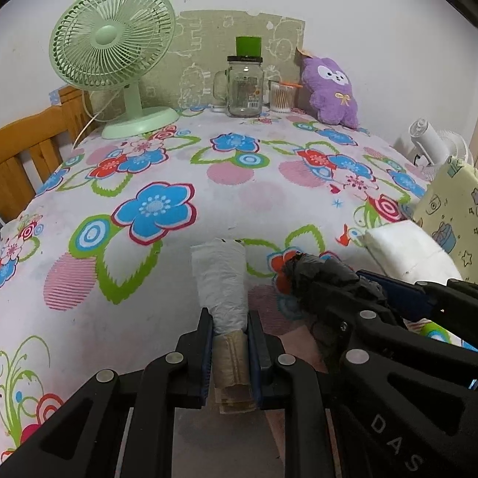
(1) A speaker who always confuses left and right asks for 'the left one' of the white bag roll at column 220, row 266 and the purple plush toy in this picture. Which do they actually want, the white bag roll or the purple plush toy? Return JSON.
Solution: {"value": "the purple plush toy"}
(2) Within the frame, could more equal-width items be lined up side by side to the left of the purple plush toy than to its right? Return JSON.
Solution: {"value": "yes"}
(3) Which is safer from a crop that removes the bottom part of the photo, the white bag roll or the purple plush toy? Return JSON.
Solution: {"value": "the purple plush toy"}
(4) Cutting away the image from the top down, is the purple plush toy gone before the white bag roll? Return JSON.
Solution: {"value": "yes"}
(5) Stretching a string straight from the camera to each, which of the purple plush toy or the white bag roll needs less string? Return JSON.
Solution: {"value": "the white bag roll"}
